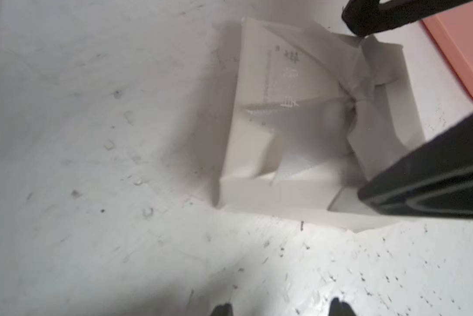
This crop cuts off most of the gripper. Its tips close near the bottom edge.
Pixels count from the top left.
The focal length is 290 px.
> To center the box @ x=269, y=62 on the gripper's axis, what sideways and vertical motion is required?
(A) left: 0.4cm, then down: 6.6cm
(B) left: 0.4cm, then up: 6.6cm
B
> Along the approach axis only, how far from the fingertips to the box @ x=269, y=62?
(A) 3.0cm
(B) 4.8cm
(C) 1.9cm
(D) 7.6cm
B
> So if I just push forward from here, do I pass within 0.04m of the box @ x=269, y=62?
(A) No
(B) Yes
A
